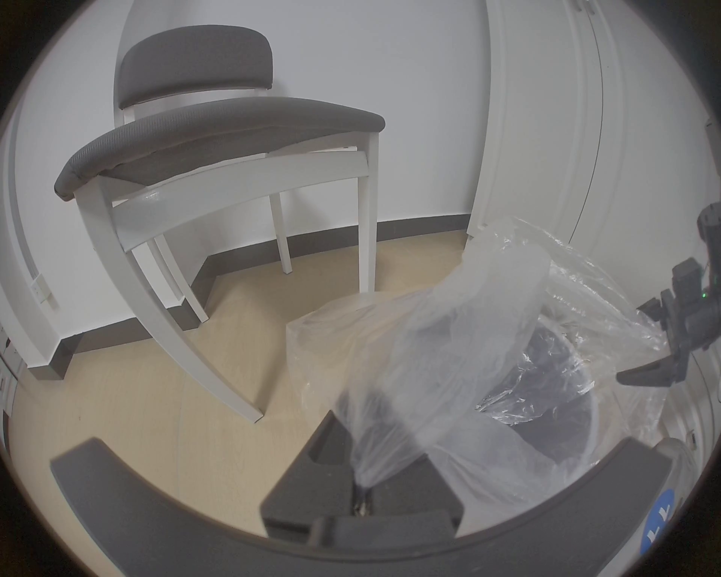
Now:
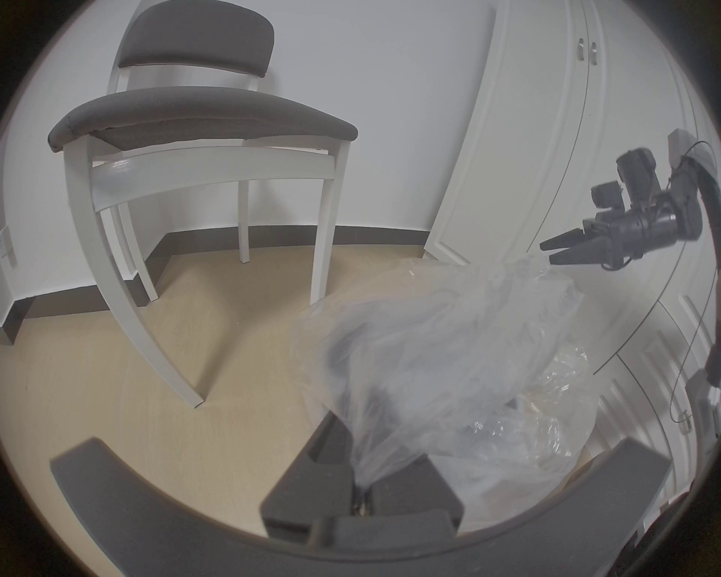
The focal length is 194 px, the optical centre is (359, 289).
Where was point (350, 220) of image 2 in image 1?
[391, 214]
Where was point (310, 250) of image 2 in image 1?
[353, 251]
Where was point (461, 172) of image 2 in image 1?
[494, 146]
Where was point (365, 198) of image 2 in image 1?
[399, 189]
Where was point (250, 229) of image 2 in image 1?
[289, 239]
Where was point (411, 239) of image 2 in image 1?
[453, 225]
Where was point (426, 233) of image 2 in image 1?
[467, 216]
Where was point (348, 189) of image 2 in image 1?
[379, 183]
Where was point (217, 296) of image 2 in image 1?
[267, 310]
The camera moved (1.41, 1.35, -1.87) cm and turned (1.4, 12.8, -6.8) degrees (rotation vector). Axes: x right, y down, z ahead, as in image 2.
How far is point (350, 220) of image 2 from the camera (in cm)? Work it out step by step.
In image 1: (391, 214)
Lens distortion: small
Corrected for the turn = (391, 214) rotated by (-1.4, -12.8, 6.8) degrees = (356, 222)
Disparity in x = 356 - 350 = 6 px, too small to triangulate
Depth by eye ~ 84.9 cm
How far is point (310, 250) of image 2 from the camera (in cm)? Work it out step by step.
In image 1: (353, 251)
Lens distortion: small
Corrected for the turn = (353, 251) rotated by (-1.4, -12.8, 6.8) degrees = (313, 252)
Disparity in x = 313 - 310 = 3 px, too small to triangulate
Depth by eye ~ 80.0 cm
